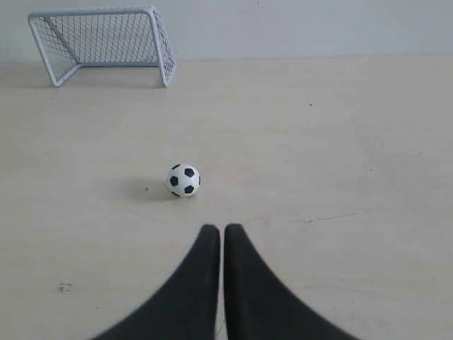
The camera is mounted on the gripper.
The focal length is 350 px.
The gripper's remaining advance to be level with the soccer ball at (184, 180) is 22.2 centimeters.
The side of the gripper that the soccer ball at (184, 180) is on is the left.
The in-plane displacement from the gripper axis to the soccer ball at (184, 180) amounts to 3.9 centimeters to the left and 7.5 centimeters down.
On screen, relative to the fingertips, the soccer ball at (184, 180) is higher.
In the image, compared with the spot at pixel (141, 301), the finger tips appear higher.
